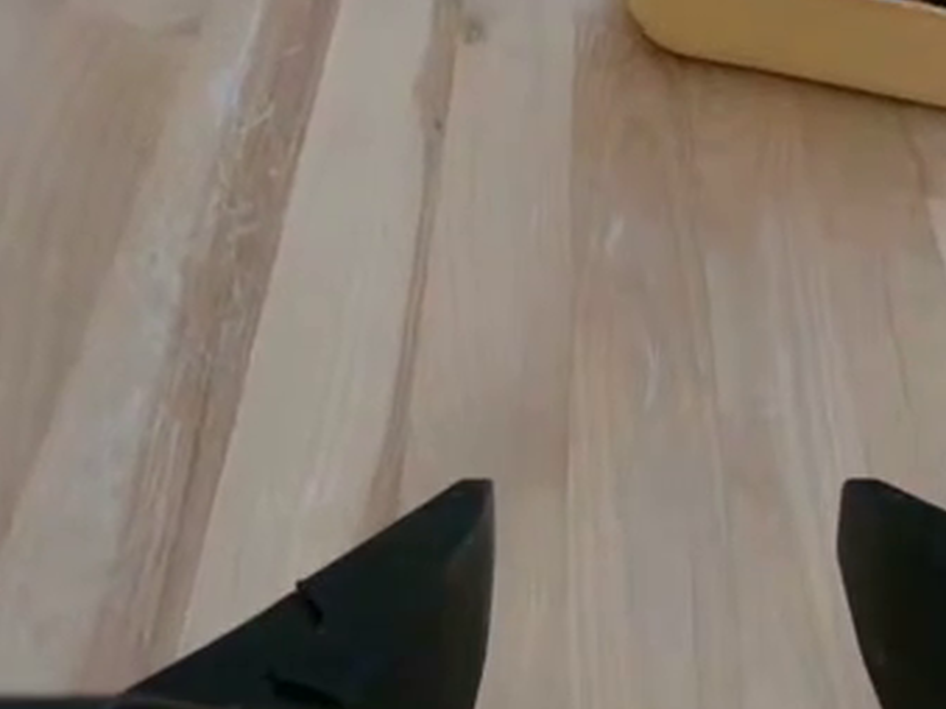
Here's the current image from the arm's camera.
required lateral move for the yellow bin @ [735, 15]: right
the yellow bin offset from fingertips along pointing direction (centimeters): 27.2
